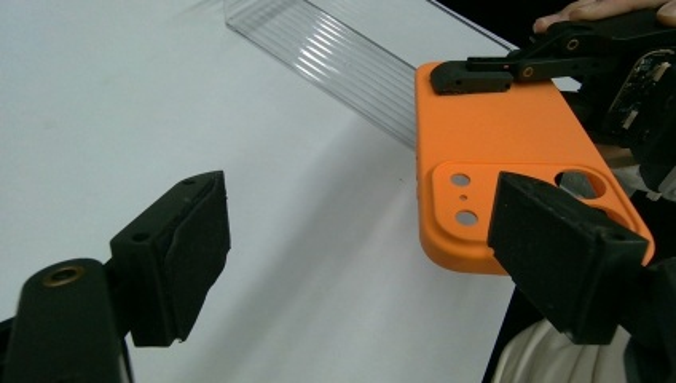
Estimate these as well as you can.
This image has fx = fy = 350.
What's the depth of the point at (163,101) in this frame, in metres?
roughly 0.284 m
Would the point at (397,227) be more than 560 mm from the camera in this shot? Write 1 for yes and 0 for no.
0
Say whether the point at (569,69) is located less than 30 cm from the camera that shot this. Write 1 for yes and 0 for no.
1
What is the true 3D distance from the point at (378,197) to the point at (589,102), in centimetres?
roughly 15.3 cm
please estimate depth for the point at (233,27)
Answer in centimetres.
roughly 34.2 cm
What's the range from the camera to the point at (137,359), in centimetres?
roughly 19.6 cm
